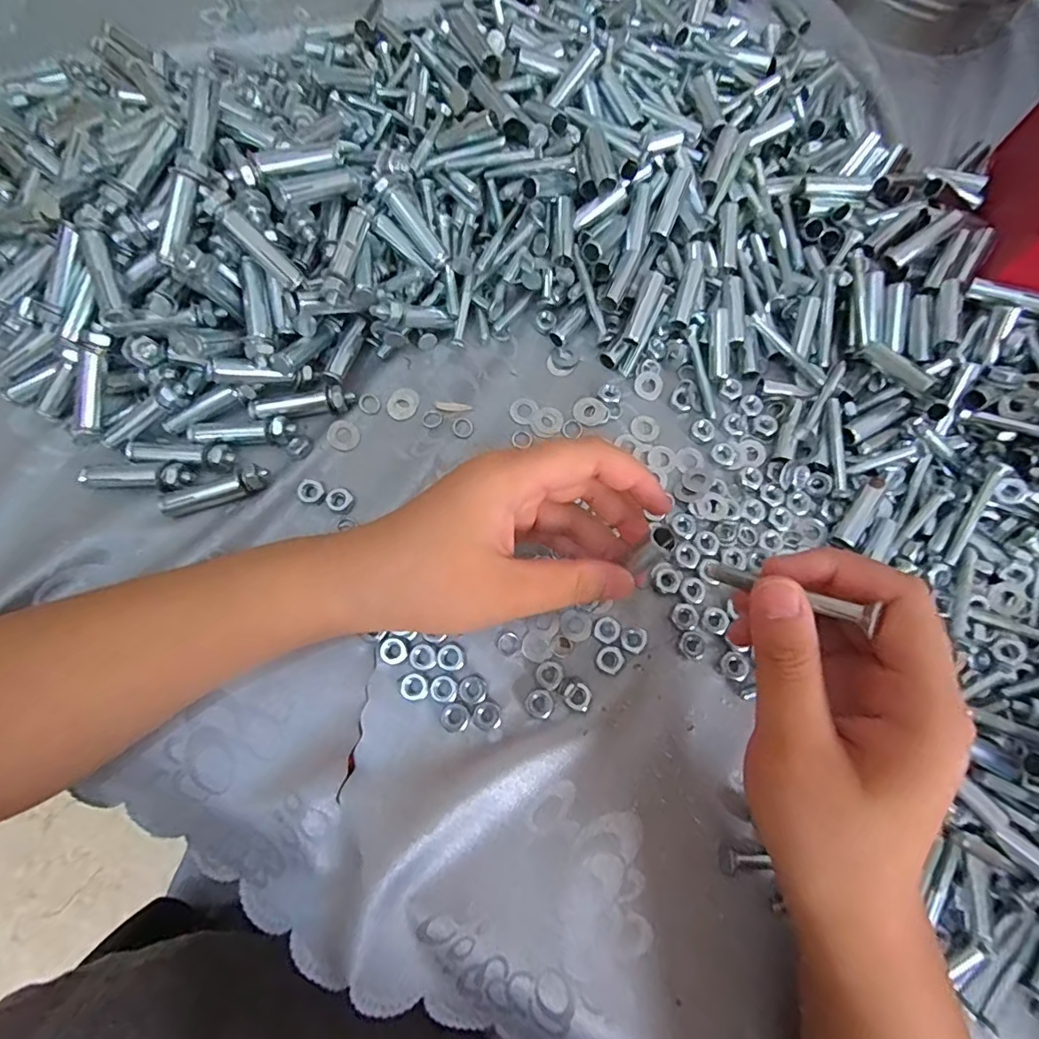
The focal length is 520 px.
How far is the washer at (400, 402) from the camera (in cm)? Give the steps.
Edge pixels: (386, 404), (419, 404)
True size ≈ 1.9 cm
Size in pixels = 419 - 386 = 33 px
Distance = focal length × true size / size in pixels = 520 × 1.9 / 33 = 29.9 cm
